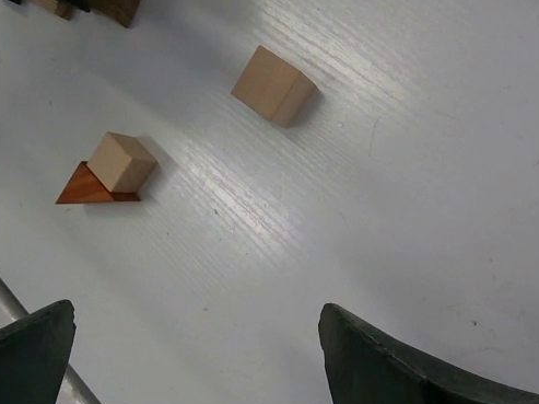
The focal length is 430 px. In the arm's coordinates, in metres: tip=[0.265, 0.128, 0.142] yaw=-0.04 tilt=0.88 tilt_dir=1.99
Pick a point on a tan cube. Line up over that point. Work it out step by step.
Tan cube: pixel (124, 161)
Spot straight below the gripper: (306, 267)
Error right in the image ≈ -0.114 m
Error up in the image ≈ 0.068 m
Image right, in the arm's axes = (cos(yaw), sin(yaw)) = (cos(-0.04), sin(-0.04)) = (0.999, -0.040)
Image up, in the arm's axes = (-sin(yaw), cos(yaw)) = (0.040, 0.999)
Move = error right * image right + error up * image up = -0.114 * (0.999, -0.040) + 0.068 * (0.040, 0.999) = (-0.111, 0.072) m
Target = tip + move = (0.265, 0.128) + (-0.111, 0.072) = (0.154, 0.200) m
Distance to move = sqrt((-0.111)^2 + 0.072^2) = 0.132 m
Lined up to begin with (within 0.02 m)? 0.132 >= 0.02, so no
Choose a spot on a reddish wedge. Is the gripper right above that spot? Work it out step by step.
Reddish wedge: pixel (83, 189)
Spot straight below the gripper: (306, 267)
Error right in the image ≈ -0.153 m
Error up in the image ≈ 0.050 m
Image right, in the arm's axes = (cos(yaw), sin(yaw)) = (cos(-0.04), sin(-0.04)) = (0.999, -0.040)
Image up, in the arm's axes = (-sin(yaw), cos(yaw)) = (0.040, 0.999)
Move = error right * image right + error up * image up = -0.153 * (0.999, -0.040) + 0.050 * (0.040, 0.999) = (-0.151, 0.056) m
Target = tip + move = (0.265, 0.128) + (-0.151, 0.056) = (0.114, 0.184) m
Distance to move = sqrt((-0.151)^2 + 0.056^2) = 0.161 m
Lined up (within 0.02 m)? 0.161 >= 0.02, so no
